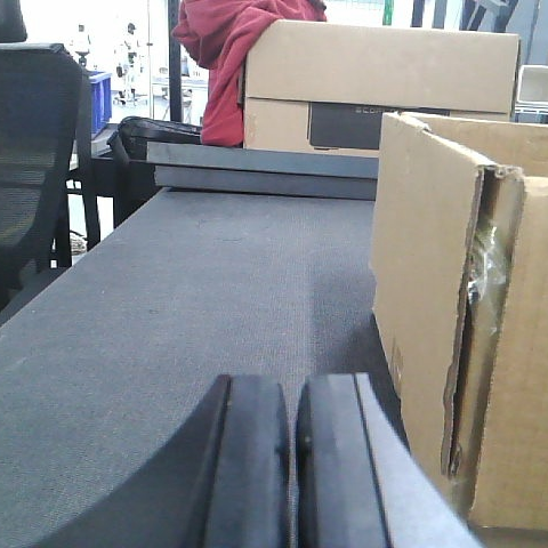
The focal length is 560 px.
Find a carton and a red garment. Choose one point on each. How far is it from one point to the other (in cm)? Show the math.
Carton: pixel (345, 74), depth: about 93.5 cm
Red garment: pixel (218, 31), depth: about 95.0 cm
Gap across the image: about 22.4 cm
Depth gap = 95.0 - 93.5 = 1.5 cm
Distance = sqrt(gap across the image^2 + depth gap^2) = sqrt(22.4^2 + 1.5^2) = 22.5 cm
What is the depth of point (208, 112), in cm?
98.6
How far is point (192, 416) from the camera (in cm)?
9.0
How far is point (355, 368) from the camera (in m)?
0.45
